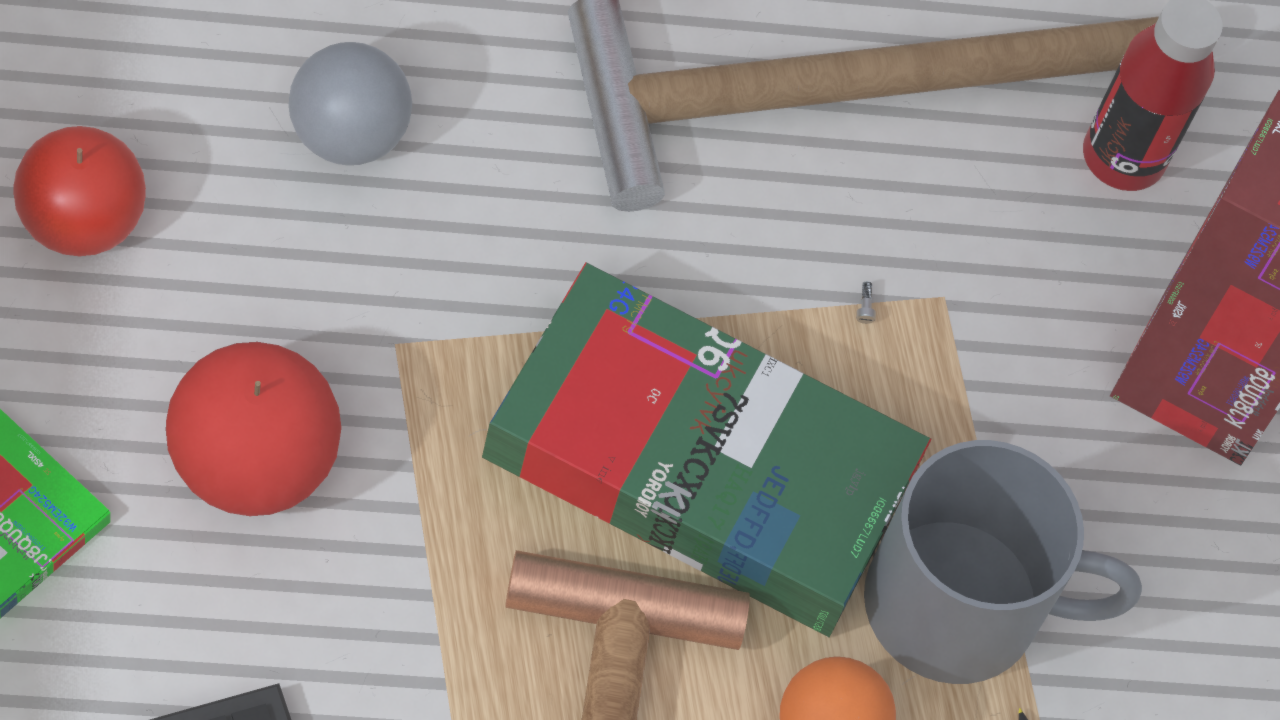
Operator: Please tell me the depth of the bolt at (866, 308) as seen from the camera. Tell me briefly.
Robot: 1.77 m from the camera.
Operator: the ball at (350, 103) further than 0.7 m from cam
Robot: yes
Operator: Compute the depth of the hammer at (801, 81) in camera coordinates. Tell me briefly.
Robot: 1.81 m.
Operator: Let me know whether the surface at (339, 39) is farther from the camera than 4 m.
Robot: no
Operator: Depth of the box at (705, 448) from the viewer? Tell me briefly.
Robot: 1.69 m, roughly.
